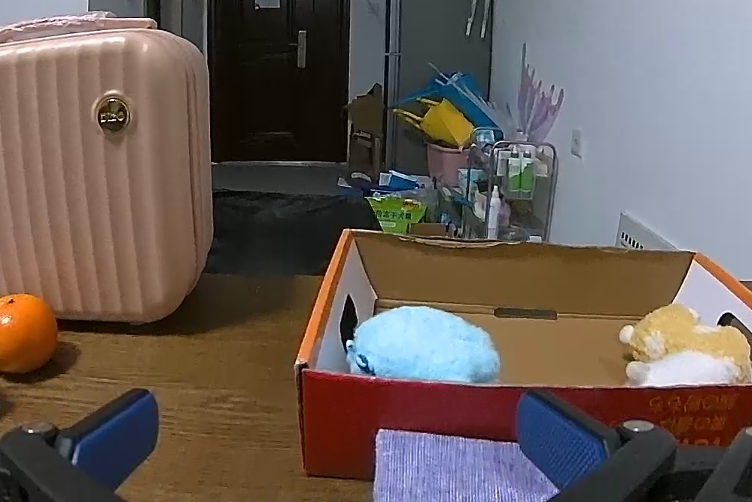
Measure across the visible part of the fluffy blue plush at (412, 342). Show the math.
Real size ≈ 8.3 cm
Endpoints: (353, 338), (495, 348)
Size in pixels = √((495 - 353)² + (348 - 338)²) = 142 px
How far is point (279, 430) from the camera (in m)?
0.332
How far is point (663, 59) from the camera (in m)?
1.170
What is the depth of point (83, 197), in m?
0.392
